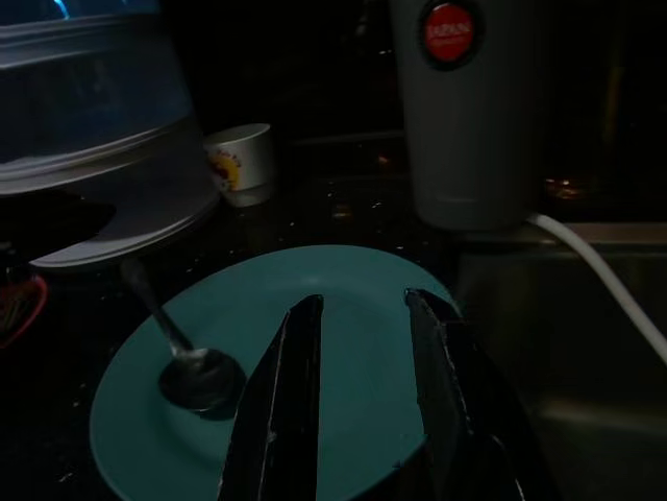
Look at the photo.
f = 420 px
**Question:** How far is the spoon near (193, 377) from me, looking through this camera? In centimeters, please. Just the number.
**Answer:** 25.4

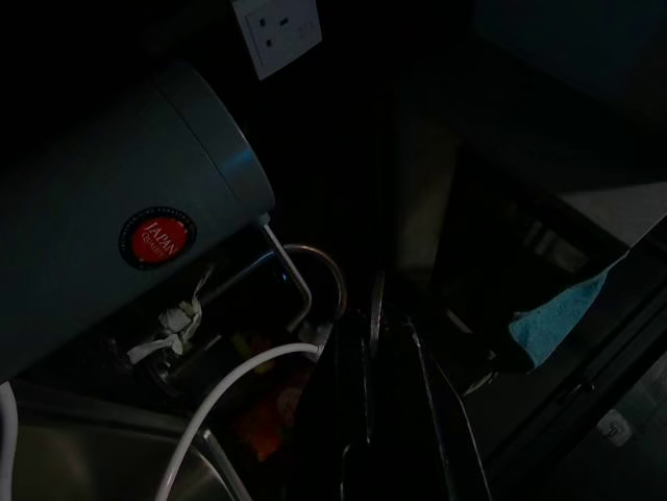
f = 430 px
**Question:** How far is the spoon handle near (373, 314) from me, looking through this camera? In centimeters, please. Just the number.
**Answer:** 9.6

